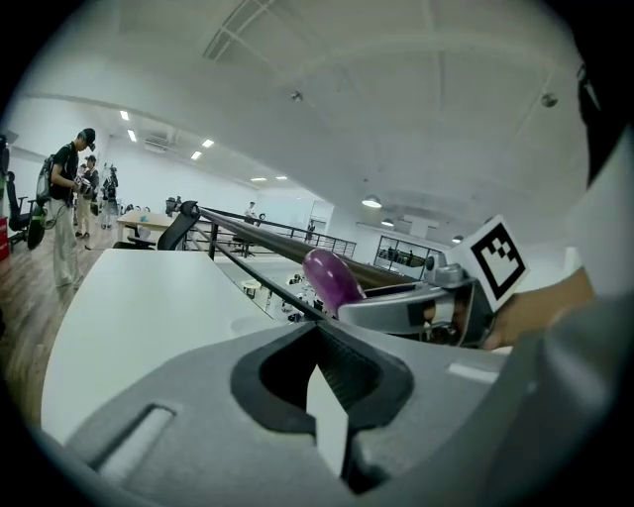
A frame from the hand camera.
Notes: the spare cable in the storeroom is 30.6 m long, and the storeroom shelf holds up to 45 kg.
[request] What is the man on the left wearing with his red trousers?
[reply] His trousers are pale, not red.
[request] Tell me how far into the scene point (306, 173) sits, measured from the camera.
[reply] approximately 3.77 m
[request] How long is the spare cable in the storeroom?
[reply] 30.6 m
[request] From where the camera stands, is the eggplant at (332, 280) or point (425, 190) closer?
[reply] the eggplant at (332, 280)
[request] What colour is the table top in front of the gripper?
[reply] The table top is white.
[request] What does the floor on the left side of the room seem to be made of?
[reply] Wood or wood-look planks
